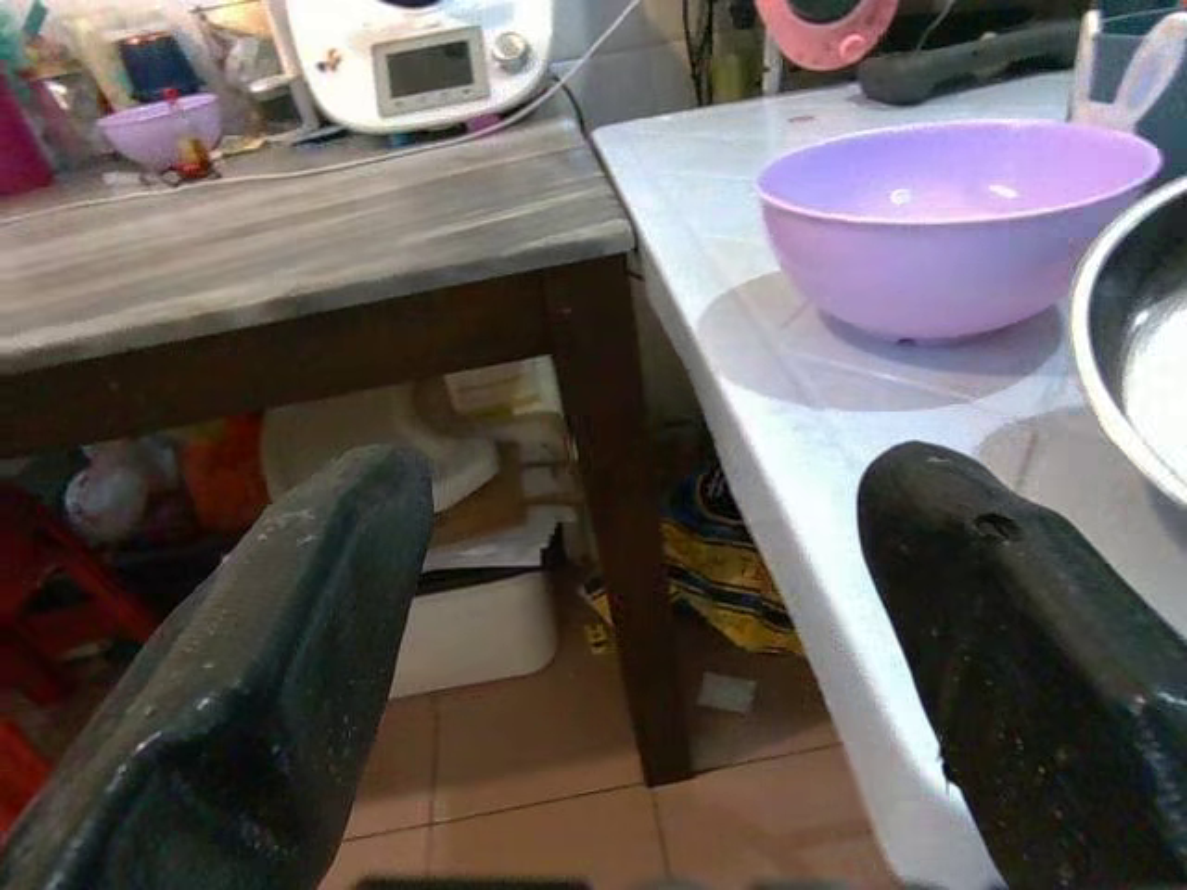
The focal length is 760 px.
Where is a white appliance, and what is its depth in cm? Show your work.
Position in the image: (390, 65)
Endpoints: (301, 66), (548, 66)
Apparent size = 548 - 301 = 247 px
Real size: about 25.9 cm
Distance from the camera = focal length * real size / apparent size = 760 * 25.9 / 247 = 79.7 cm
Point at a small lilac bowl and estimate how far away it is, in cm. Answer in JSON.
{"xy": [933, 232], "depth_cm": 24.0}
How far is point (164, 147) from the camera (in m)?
0.858
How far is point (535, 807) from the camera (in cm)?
91.5
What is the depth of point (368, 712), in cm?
7.9
